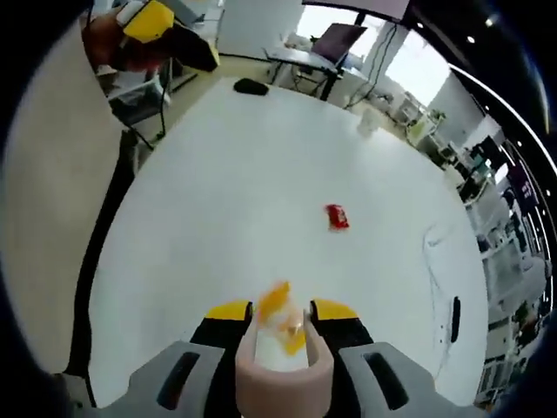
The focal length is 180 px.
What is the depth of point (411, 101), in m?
2.876
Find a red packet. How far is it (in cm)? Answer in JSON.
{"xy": [337, 217], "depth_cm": 26.4}
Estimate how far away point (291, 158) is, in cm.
32.1
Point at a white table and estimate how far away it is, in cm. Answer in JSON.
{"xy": [261, 173], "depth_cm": 28.3}
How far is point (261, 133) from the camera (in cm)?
33.8
